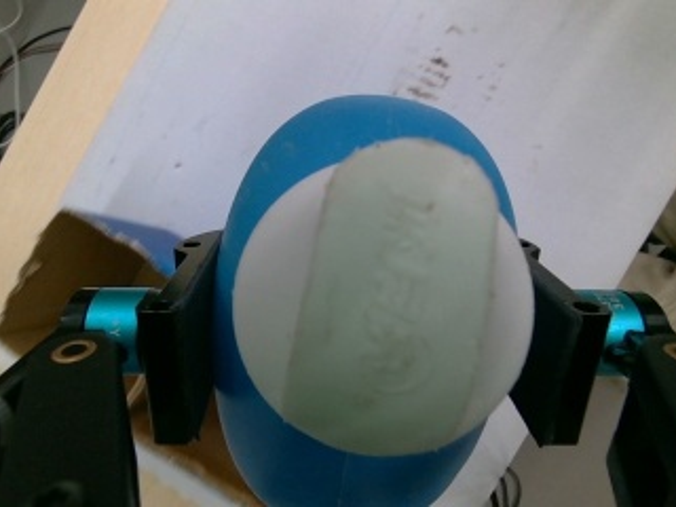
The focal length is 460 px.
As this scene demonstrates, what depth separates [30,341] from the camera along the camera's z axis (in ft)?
0.960

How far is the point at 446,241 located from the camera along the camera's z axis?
0.061m

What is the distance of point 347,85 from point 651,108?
0.904ft

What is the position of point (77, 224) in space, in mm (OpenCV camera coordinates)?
(-177, -19, 300)

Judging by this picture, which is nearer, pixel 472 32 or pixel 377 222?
pixel 377 222

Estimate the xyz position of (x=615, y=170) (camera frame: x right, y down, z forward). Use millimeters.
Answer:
(251, -76, 428)

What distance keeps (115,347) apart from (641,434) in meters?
0.081

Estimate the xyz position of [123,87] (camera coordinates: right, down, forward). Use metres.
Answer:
(-0.214, -0.166, 0.444)

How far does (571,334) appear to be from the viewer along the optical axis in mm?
79

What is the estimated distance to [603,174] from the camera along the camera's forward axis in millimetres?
428

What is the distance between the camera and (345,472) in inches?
3.29

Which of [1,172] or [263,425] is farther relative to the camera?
[1,172]

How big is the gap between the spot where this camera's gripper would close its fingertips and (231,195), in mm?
347

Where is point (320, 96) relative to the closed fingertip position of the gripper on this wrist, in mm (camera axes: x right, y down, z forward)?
(-20, -157, 323)

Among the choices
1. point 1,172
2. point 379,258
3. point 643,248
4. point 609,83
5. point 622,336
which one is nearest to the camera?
point 379,258

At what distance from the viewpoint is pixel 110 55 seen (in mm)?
448

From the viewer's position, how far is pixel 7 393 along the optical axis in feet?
0.214

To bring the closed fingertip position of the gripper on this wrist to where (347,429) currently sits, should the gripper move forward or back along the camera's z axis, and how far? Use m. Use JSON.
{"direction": "back", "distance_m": 0.050}

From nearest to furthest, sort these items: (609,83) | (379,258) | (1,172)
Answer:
(379,258) → (609,83) → (1,172)

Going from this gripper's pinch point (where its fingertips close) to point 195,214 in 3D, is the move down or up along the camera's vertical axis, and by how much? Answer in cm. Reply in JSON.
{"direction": "up", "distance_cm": 4.6}

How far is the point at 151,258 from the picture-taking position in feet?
0.889

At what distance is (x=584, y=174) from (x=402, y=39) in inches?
8.21

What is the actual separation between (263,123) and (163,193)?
0.390 ft

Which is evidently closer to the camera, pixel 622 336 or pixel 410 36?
pixel 622 336

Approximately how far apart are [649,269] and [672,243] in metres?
0.056

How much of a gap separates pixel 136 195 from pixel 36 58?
0.950 meters

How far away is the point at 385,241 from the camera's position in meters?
0.061
